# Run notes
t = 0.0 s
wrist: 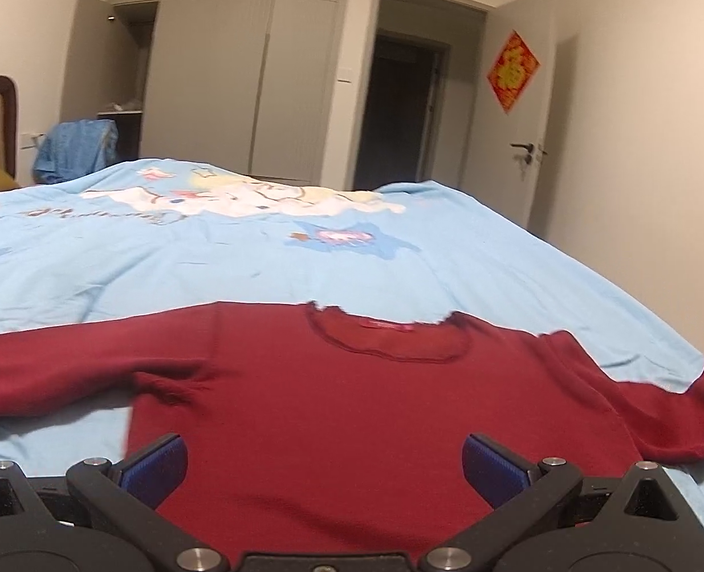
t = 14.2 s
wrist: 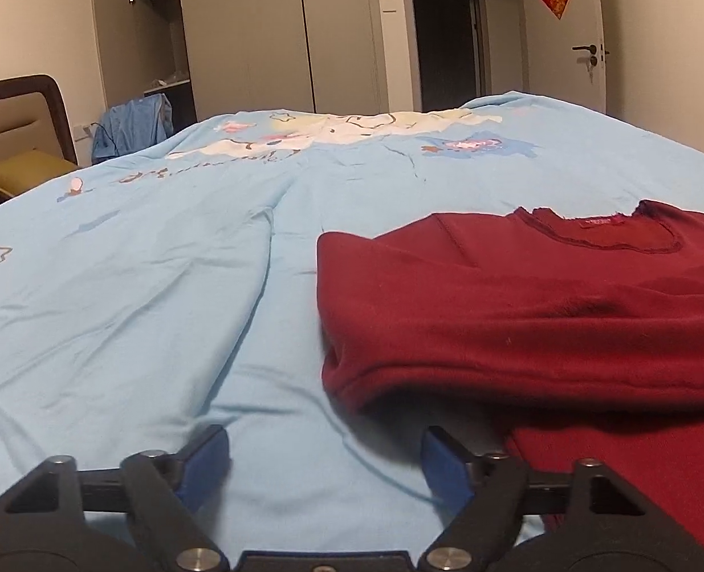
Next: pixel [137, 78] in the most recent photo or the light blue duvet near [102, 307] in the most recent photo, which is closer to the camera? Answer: light blue duvet near [102, 307] in the most recent photo
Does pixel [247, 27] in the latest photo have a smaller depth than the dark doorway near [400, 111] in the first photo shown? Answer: yep
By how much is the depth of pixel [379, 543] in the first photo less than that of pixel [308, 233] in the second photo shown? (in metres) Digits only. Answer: 0.19
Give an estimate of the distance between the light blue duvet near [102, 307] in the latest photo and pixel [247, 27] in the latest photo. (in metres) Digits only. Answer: 2.75
